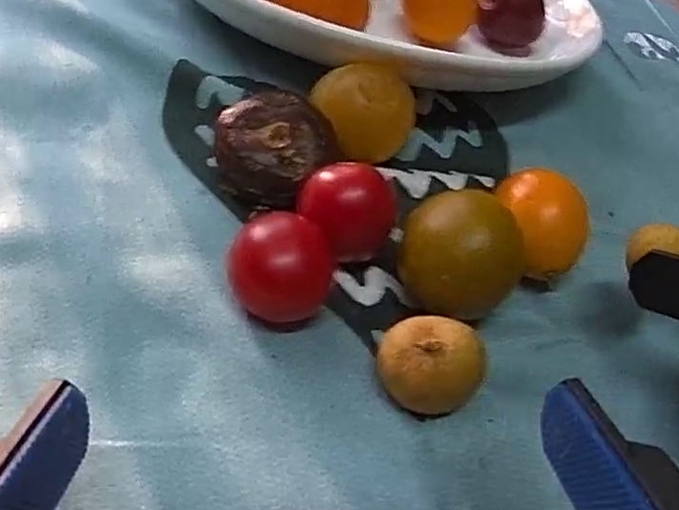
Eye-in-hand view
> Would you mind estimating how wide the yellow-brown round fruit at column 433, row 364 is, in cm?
2.8 centimeters.
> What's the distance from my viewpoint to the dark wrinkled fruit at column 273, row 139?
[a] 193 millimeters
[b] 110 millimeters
a
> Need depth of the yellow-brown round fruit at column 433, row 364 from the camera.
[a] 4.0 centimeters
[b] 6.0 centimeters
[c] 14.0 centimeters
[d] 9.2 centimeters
c
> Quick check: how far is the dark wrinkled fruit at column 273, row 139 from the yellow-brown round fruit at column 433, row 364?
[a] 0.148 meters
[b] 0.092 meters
b
